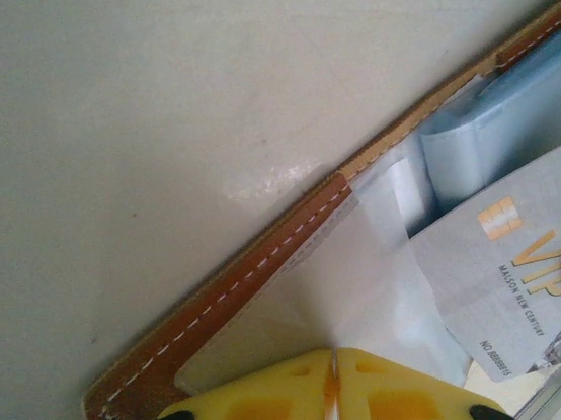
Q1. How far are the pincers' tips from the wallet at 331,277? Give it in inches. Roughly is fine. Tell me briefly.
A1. Looks like 1 inch.

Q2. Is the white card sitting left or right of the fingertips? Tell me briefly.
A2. From what I can see, right.

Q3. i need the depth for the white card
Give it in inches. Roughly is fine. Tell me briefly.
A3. Its depth is about 4 inches.

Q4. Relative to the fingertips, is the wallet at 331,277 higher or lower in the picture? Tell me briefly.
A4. In the picture, the wallet at 331,277 appears higher than the fingertips.

